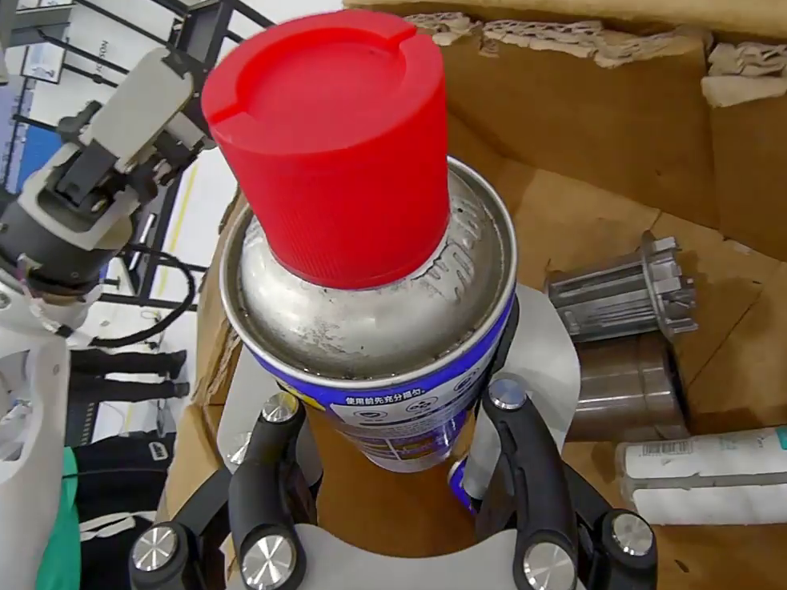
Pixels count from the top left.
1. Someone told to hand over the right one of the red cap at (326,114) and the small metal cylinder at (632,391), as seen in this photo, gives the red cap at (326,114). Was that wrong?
Yes.
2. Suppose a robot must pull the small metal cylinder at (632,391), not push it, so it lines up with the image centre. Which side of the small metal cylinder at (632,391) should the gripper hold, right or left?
Left.
